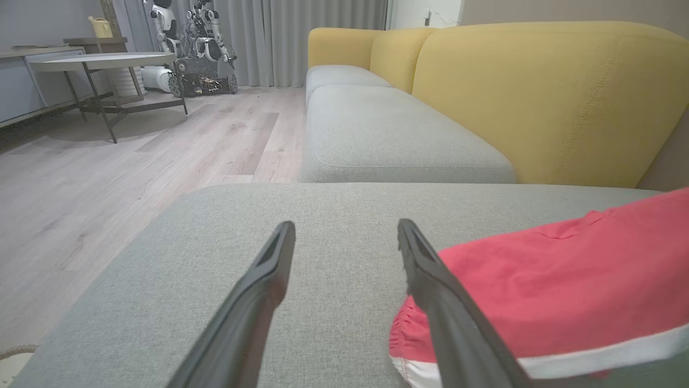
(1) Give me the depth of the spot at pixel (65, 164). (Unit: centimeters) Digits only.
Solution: 129.9
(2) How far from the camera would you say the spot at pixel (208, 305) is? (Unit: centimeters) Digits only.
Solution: 24.9
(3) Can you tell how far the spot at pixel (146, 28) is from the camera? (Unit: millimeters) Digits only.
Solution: 2935
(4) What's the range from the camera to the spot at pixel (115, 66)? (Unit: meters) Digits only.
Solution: 1.454
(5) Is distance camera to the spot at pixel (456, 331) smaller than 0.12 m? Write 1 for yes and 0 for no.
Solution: 1
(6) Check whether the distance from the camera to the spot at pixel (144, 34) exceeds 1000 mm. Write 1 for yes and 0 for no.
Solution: 1
